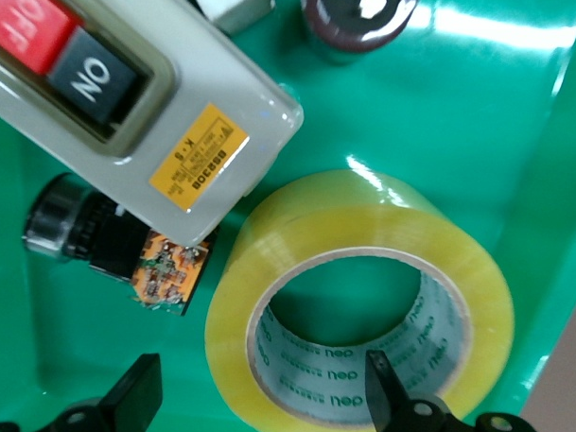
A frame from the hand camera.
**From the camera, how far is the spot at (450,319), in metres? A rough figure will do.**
0.14 metres.

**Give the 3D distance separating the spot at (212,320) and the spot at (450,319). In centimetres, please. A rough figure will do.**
9 centimetres.

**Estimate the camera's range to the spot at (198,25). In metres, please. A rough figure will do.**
0.10 metres.

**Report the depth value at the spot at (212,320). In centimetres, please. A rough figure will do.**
12 centimetres.

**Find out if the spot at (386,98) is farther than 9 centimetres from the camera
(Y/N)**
Y.

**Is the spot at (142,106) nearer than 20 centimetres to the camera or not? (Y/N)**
Y.

